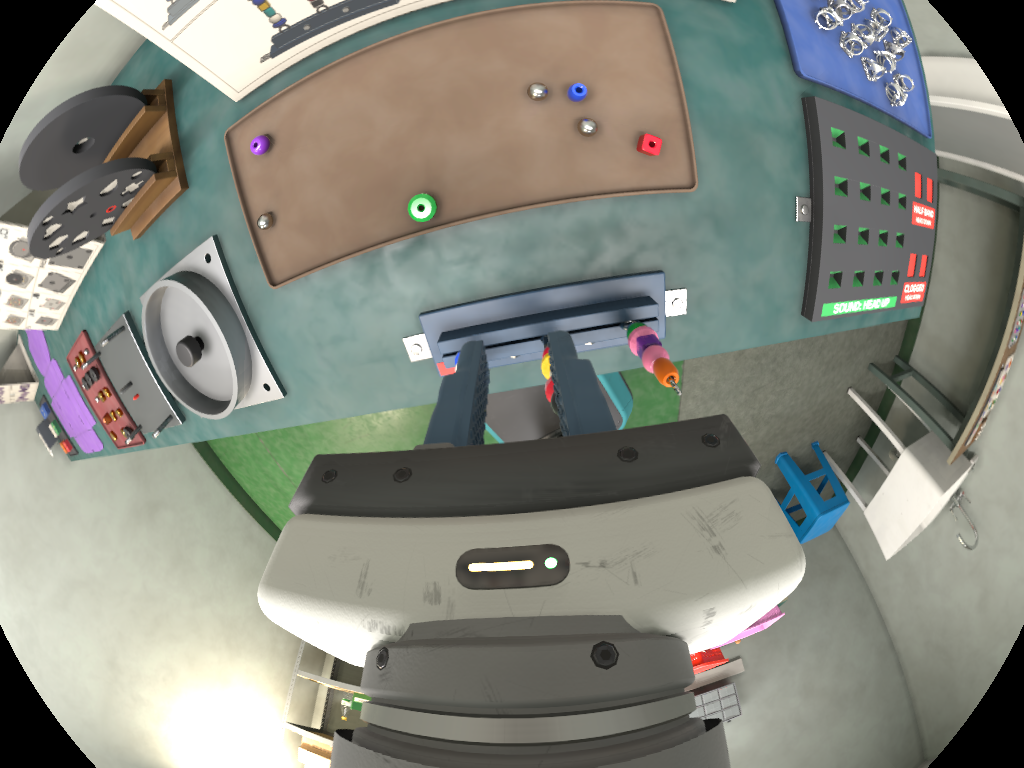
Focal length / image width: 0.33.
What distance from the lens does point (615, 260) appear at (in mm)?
244

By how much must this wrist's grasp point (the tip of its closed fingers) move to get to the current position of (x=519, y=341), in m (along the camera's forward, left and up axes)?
(0.091, -0.003, 0.017)

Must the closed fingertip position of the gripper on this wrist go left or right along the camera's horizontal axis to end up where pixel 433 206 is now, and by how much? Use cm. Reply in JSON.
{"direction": "left", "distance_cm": 5.7}

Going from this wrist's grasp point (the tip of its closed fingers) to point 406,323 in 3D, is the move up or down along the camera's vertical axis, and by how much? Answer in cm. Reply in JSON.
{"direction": "up", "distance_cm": 3.6}

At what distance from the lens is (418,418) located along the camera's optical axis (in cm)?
132.0

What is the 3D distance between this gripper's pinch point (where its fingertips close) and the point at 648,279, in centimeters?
14.7

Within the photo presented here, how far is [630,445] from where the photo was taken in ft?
0.236

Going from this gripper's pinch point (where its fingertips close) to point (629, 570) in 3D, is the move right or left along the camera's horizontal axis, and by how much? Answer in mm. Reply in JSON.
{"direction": "right", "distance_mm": 16}

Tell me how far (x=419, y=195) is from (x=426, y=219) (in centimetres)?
1.9

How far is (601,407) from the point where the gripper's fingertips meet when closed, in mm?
68

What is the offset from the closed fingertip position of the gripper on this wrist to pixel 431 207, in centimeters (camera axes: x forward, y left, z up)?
(4.7, 5.9, 10.8)

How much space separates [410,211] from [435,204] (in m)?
0.019

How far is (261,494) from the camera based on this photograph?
168.1 cm

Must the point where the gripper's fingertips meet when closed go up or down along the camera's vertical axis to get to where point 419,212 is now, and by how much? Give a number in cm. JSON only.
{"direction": "up", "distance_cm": 10.6}

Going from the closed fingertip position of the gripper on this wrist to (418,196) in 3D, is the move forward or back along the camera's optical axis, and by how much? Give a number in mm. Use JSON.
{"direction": "forward", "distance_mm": 44}

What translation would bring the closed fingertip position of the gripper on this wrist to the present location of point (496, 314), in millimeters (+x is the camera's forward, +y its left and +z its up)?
(98, 15, 39)

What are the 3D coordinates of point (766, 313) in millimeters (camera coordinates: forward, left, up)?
(262, -247, 68)

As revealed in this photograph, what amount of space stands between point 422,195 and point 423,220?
0.018 metres

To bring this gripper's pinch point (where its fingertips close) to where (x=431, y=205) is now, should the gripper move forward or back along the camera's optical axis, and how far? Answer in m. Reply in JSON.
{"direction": "forward", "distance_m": 0.047}

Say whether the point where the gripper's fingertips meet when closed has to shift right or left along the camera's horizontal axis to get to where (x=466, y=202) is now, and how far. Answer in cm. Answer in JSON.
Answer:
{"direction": "left", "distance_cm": 3.5}
